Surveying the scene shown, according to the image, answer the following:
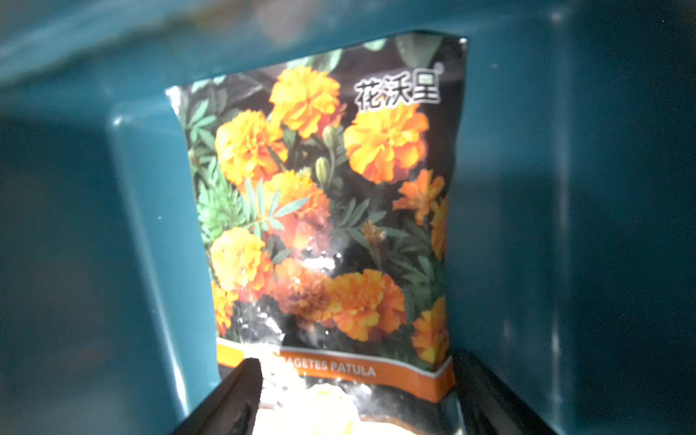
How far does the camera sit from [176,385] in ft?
0.41

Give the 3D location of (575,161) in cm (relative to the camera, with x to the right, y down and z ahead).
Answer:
(7.3, -1.9, 7.9)

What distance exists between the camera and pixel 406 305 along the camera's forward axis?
0.08 metres

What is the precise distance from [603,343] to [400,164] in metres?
0.09

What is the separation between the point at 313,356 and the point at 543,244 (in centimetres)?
9.1

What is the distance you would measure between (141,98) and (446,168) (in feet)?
0.42

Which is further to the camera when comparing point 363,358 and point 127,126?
point 127,126

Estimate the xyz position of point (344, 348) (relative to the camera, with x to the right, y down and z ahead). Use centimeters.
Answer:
(-0.2, 4.3, 9.0)

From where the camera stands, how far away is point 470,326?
0.309 feet

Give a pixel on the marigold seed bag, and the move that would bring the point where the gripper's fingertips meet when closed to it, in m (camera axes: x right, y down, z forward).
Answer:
(328, 211), offset (-0.008, -0.055, -0.010)

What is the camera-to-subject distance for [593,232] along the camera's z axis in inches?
3.15

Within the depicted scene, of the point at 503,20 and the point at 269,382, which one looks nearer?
the point at 503,20

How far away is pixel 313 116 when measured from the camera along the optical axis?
0.08m

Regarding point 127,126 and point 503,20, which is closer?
point 503,20

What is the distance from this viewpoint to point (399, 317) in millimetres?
85

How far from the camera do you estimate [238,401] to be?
7.7 centimetres

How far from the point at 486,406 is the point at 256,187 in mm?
100

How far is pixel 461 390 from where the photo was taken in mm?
88
